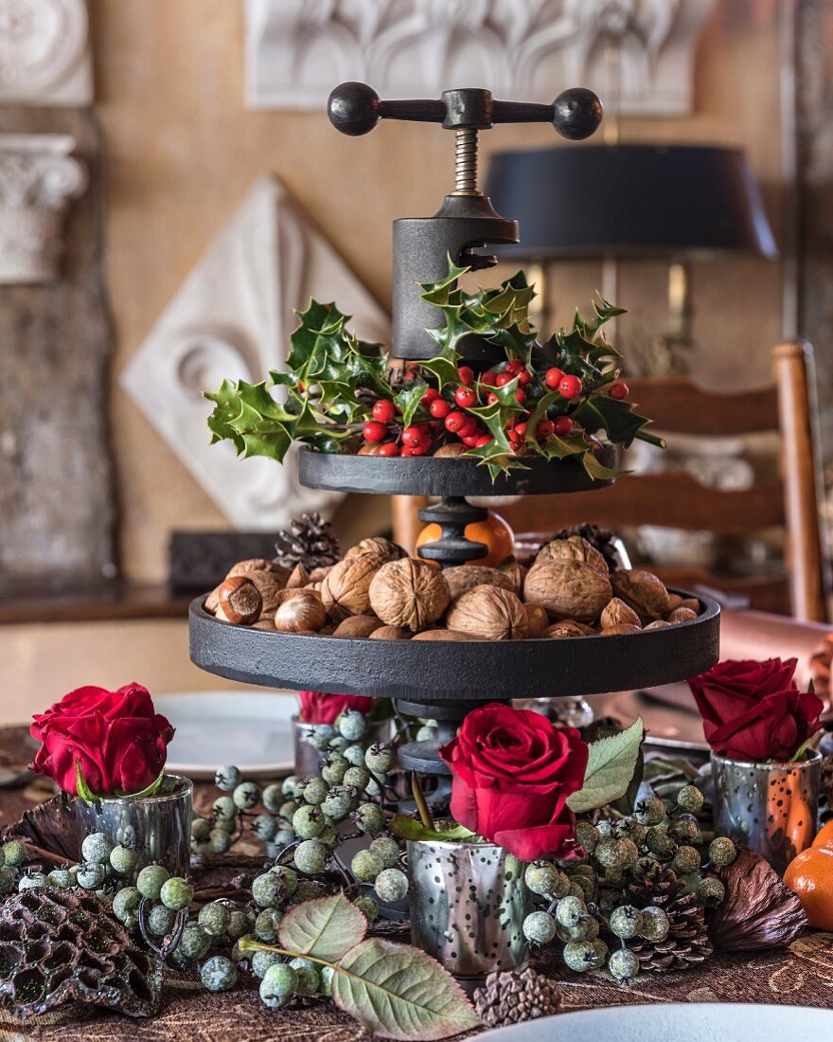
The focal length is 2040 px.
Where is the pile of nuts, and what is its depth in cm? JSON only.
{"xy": [450, 598], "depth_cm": 104.3}
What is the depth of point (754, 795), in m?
1.10
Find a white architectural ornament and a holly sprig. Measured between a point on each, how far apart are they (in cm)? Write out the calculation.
White architectural ornament: pixel (242, 346), depth ≈ 264.9 cm
Holly sprig: pixel (412, 422), depth ≈ 106.0 cm
Offset in the image plane ≈ 28.3 cm
Depth offset = 264.9 − 106.0 = 158.9 cm
Total distance = √(offset in the image plane² + depth offset²) = √(28.3² + 158.9²) = 161.4 cm
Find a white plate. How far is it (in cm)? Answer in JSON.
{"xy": [230, 731], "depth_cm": 143.3}
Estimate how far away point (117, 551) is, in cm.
265.2
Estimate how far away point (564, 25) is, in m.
2.66
